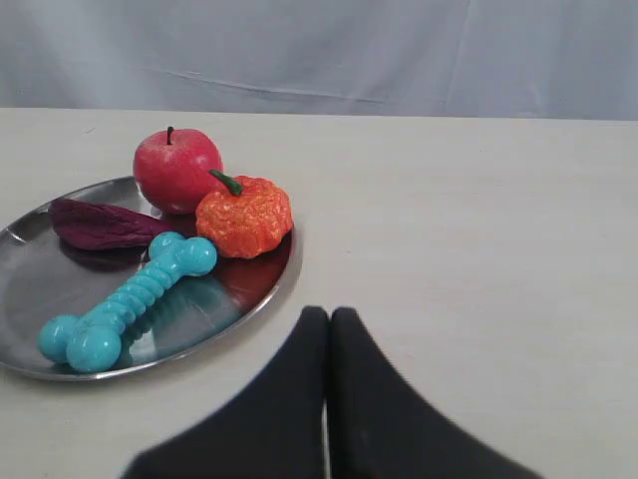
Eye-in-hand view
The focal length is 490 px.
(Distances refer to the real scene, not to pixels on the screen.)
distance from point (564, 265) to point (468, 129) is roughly 27.3cm
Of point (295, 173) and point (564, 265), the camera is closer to point (564, 265).
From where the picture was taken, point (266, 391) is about 7.7cm away.
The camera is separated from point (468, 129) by 63.5cm.
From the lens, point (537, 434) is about 28.8cm away.
